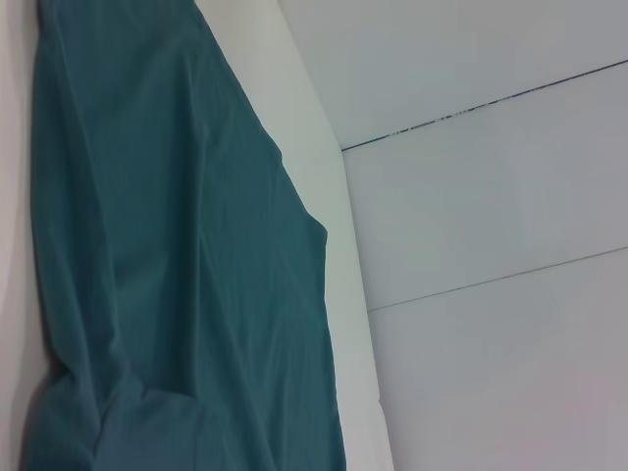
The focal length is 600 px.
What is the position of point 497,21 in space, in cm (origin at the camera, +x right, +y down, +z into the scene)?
(33.1, -38.1, 105.0)

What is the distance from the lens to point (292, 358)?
56.4 cm

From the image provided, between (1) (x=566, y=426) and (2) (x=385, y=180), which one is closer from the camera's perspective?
(1) (x=566, y=426)

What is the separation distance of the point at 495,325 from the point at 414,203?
29.1cm

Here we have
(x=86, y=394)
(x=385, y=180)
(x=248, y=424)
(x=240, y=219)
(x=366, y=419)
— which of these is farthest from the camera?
(x=385, y=180)

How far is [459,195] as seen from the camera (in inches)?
44.91

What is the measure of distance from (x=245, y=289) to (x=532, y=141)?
2.741ft

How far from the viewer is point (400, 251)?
3.707 feet

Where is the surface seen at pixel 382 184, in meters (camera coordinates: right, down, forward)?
(0.152, -0.112, 1.217)

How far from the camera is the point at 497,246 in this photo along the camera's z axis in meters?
1.06

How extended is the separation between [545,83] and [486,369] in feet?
1.90

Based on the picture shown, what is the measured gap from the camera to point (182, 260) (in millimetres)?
377

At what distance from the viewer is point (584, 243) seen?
1.01m

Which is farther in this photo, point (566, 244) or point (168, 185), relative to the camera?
point (566, 244)

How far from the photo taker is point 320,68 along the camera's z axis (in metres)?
1.11

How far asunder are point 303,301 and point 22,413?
439mm

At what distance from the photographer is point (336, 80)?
1.13 m

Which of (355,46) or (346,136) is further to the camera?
(346,136)

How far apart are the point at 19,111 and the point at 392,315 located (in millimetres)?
867

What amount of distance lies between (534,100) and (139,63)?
96.8 centimetres

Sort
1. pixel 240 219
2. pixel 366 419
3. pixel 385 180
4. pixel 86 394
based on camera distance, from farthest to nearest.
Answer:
pixel 385 180 > pixel 366 419 > pixel 240 219 > pixel 86 394

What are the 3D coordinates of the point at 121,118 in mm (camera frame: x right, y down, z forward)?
(-113, -74, 364)

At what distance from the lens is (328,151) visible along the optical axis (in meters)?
1.11
